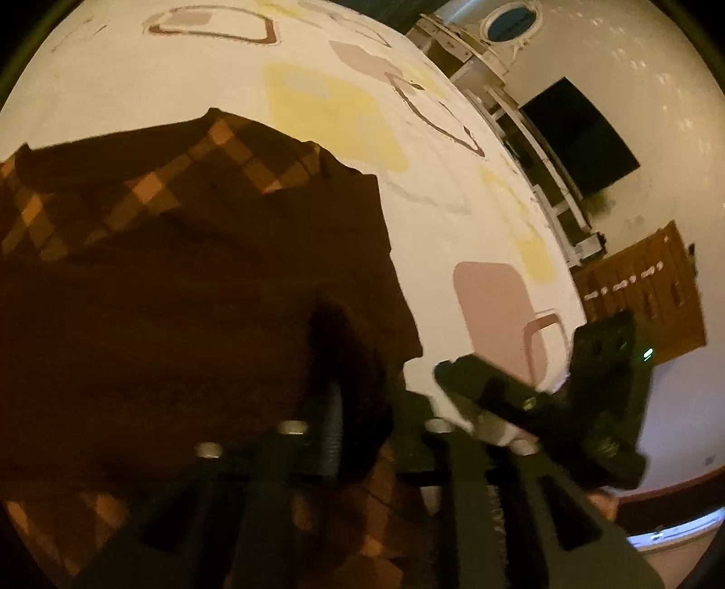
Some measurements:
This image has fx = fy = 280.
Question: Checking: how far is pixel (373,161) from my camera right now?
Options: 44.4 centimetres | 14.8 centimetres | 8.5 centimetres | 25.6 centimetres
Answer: 25.6 centimetres

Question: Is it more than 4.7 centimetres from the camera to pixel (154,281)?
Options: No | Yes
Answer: Yes

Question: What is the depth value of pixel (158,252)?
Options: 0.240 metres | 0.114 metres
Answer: 0.114 metres

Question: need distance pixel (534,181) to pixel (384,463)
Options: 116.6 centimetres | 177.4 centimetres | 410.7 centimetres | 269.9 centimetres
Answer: 177.4 centimetres

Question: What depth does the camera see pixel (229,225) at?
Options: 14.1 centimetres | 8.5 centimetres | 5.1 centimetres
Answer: 14.1 centimetres

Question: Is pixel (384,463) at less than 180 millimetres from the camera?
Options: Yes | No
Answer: Yes

